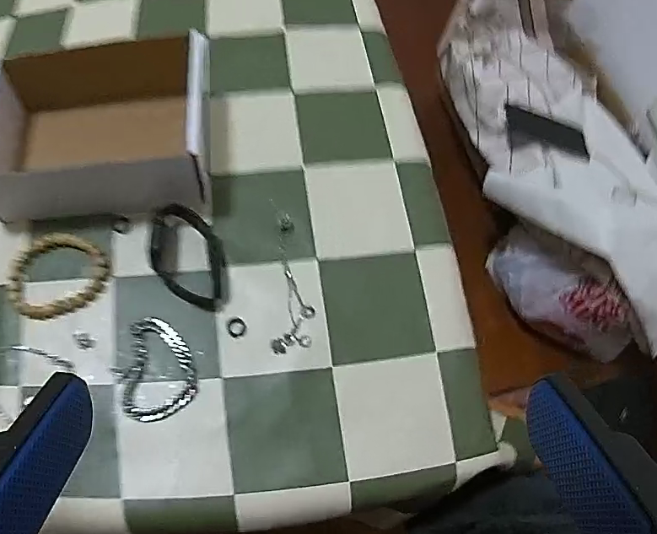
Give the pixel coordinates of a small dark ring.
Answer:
[237,327]

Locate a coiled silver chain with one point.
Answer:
(156,369)

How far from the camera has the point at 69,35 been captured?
0.435m

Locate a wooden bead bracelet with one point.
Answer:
[59,277]

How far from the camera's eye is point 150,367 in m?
0.332

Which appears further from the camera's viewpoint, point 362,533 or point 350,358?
point 362,533

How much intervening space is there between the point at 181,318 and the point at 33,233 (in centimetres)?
14.1

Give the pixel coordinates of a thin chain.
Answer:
[292,288]

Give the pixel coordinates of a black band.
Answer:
[187,251]

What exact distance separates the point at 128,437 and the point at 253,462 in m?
0.084

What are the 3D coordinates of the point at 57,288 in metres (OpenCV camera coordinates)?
(-0.197, 0.018, 0.344)

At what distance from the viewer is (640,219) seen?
632 millimetres

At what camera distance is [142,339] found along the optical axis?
339mm

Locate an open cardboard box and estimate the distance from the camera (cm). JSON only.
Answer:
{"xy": [99, 139], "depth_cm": 39.1}

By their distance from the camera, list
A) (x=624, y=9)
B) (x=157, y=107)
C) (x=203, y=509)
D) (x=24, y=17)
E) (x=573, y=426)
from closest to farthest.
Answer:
1. (x=573, y=426)
2. (x=203, y=509)
3. (x=157, y=107)
4. (x=24, y=17)
5. (x=624, y=9)

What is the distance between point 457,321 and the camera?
366 millimetres

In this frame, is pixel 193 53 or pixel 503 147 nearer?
pixel 193 53

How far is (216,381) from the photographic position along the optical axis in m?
0.334

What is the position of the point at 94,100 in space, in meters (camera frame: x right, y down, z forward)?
(-0.202, -0.141, 0.401)

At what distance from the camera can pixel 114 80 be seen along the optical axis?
1.261ft

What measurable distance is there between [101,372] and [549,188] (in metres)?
0.605

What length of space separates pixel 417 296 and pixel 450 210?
0.567m

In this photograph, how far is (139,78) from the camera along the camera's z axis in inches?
15.30
